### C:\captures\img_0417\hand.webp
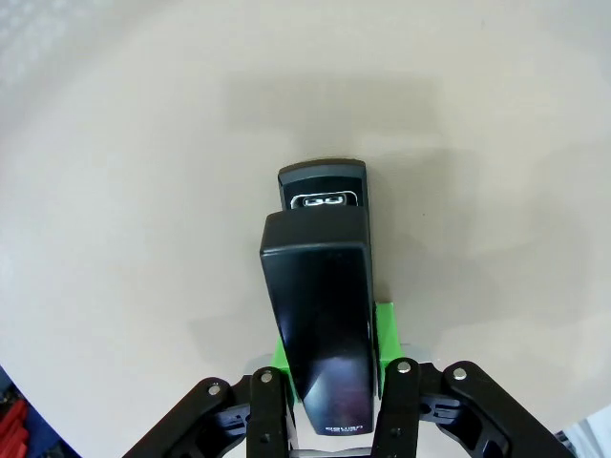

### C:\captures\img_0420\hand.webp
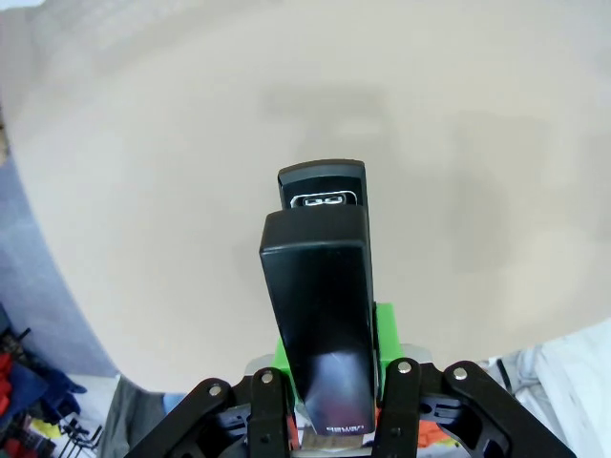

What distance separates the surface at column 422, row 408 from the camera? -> Around 97 millimeters.
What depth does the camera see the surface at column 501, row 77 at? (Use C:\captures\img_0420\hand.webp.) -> Around 192 millimeters.
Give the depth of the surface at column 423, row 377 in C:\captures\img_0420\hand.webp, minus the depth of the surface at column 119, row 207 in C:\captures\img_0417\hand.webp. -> -45 millimeters.
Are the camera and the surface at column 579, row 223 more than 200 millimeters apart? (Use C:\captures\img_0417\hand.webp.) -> No.
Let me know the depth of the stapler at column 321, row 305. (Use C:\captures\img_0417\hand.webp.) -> Around 95 millimeters.
